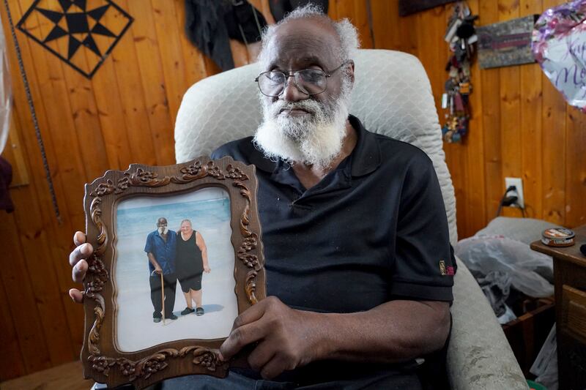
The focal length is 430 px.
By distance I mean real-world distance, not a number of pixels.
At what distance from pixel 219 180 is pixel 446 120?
180 centimetres

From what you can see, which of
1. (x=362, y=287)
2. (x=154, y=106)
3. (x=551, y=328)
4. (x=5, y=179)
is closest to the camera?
(x=362, y=287)

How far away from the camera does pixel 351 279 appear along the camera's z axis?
0.96m

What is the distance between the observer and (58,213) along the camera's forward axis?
80.7 inches

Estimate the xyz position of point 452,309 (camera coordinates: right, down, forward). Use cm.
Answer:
(37, 27, 102)

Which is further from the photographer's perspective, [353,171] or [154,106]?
[154,106]

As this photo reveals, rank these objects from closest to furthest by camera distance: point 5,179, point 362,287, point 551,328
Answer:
point 362,287 → point 551,328 → point 5,179

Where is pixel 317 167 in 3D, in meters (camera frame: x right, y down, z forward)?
(0.06, -0.07, 1.14)

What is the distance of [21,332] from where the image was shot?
2.07 metres

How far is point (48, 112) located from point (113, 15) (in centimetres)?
55

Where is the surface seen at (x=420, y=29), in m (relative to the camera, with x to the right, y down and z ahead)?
(0.71, -0.92, 2.41)

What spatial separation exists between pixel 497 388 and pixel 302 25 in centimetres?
90

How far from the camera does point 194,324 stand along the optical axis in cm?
70

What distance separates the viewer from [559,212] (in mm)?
1839

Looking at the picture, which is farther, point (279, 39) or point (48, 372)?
point (48, 372)

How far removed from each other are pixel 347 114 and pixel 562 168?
115cm

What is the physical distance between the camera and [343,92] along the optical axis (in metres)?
1.17

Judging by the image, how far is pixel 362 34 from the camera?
259 cm

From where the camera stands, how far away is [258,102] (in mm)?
1358

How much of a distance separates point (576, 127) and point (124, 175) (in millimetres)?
1686

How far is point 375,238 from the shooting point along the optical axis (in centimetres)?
97

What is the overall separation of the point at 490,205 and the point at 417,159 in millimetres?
1304

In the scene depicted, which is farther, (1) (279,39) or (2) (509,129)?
(2) (509,129)
